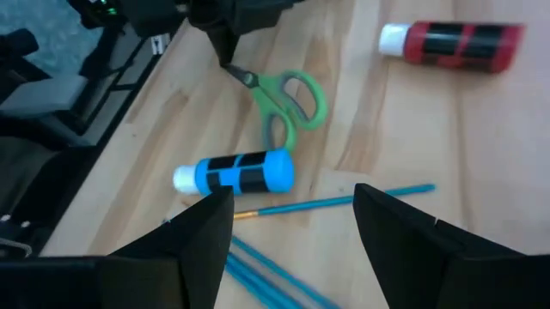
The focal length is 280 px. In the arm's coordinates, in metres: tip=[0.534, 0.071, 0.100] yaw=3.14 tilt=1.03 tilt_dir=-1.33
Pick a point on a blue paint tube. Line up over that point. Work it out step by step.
Blue paint tube: at (234, 172)
Spot straight below the gripper: (346, 262)
Gap right in the picture ~ -0.069 m
Gap up in the picture ~ 0.065 m
Picture right, in the arm's axes = (cos(yaw), sin(yaw)) = (cos(3.14), sin(3.14)) = (-1.000, 0.002)
Picture up, in the arm's axes = (-sin(yaw), cos(yaw)) = (-0.002, -1.000)
Move = gap right * picture right + gap up * picture up = -0.069 * (-1.000, 0.002) + 0.065 * (-0.002, -1.000) = (0.069, -0.065) m
New position = tip + move = (0.534, 0.071) + (0.069, -0.065) = (0.603, 0.006) m
Distance to move = sqrt(0.069**2 + (-0.065)**2) = 0.095 m
Lined up before the move (within 0.02 m)? 0.095 >= 0.02, so no
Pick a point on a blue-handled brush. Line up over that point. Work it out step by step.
Blue-handled brush: at (323, 203)
Spot straight below the gripper: (346, 262)
Gap right in the picture ~ -0.010 m
Gap up in the picture ~ 0.043 m
Picture right, in the arm's axes = (cos(yaw), sin(yaw)) = (cos(3.14), sin(3.14)) = (-1.000, 0.002)
Picture up, in the arm's axes = (-sin(yaw), cos(yaw)) = (-0.002, -1.000)
Move = gap right * picture right + gap up * picture up = -0.010 * (-1.000, 0.002) + 0.043 * (-0.002, -1.000) = (0.010, -0.043) m
New position = tip + move = (0.534, 0.071) + (0.010, -0.043) = (0.544, 0.028) m
Distance to move = sqrt(0.010**2 + (-0.043)**2) = 0.044 m
Lined up before the move (within 0.02 m)? 0.044 >= 0.02, so no
